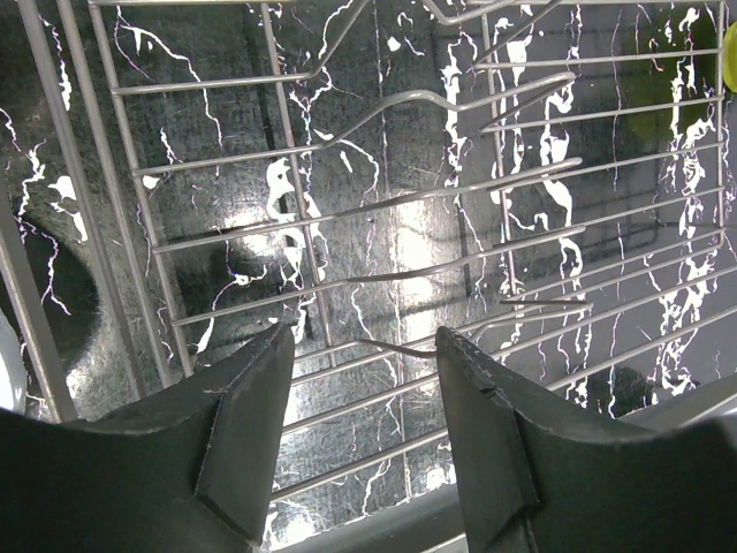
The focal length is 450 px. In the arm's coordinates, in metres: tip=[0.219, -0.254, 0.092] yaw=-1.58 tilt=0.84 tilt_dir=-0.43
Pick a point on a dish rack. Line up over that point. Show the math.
Dish rack: at (569, 311)
Where the gripper would land: (297, 301)
Gap right in the image: about 0.183 m
Gap up in the image: about -0.016 m
Image right, in the arm's axes = (cos(yaw), sin(yaw)) = (cos(-1.58), sin(-1.58)) = (-0.009, -1.000)
Image up, in the arm's axes = (-sin(yaw), cos(yaw)) = (1.000, -0.009)
Move = gap right * image right + gap up * image up = 0.183 * (-0.009, -1.000) + (-0.016) * (1.000, -0.009) = (-0.018, -0.183) m
Target = tip + move = (0.219, -0.254) + (-0.018, -0.183) = (0.201, -0.437) m
Distance to move = sqrt((-0.018)^2 + (-0.183)^2) = 0.184 m
Lined up before moving (within 0.02 m)? 0.184 >= 0.02, so no
